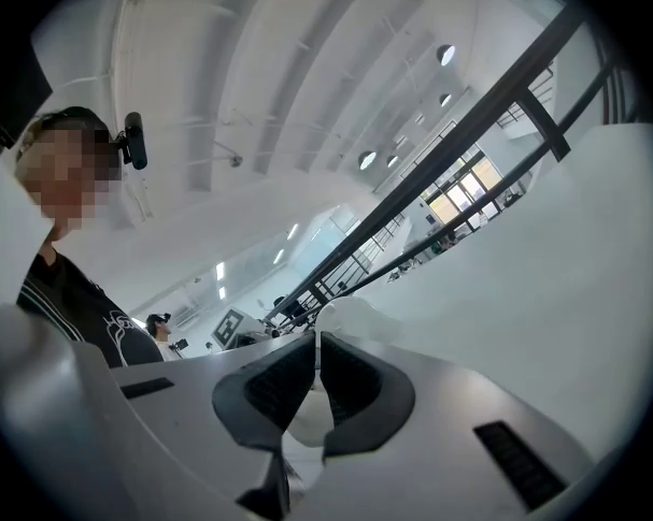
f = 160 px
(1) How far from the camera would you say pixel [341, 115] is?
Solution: 11.1 ft
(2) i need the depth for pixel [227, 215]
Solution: 9.4 ft
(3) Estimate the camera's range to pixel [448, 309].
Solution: 0.9 ft
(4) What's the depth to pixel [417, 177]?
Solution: 1.6 ft
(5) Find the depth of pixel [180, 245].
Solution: 7.1 ft
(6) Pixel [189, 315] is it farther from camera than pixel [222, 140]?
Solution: Yes
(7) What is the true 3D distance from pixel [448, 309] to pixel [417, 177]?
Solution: 1.4 ft
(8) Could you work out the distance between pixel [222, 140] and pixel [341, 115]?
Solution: 10.0 ft
